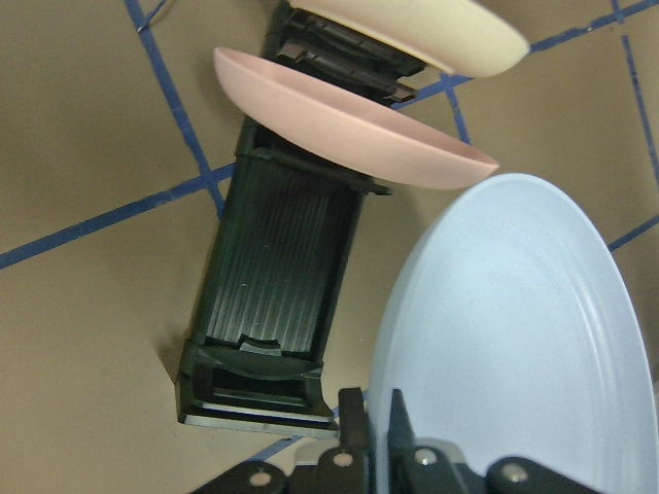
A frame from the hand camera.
The range from the camera to the spot at (508, 179) is 19 cm.
The range from the camera to the spot at (565, 468) is 23 cm.
The range from the camera to the spot at (255, 193) is 39 cm.
The range from the camera to the spot at (378, 477) is 12 cm.
The range from the camera to the spot at (513, 341) is 22 cm.
The range from the camera to the spot at (75, 202) is 36 cm.
The spot at (196, 154) has a depth from the camera of 39 cm.
The distance separating the spot at (508, 179) and the spot at (196, 154) is roughly 27 cm.
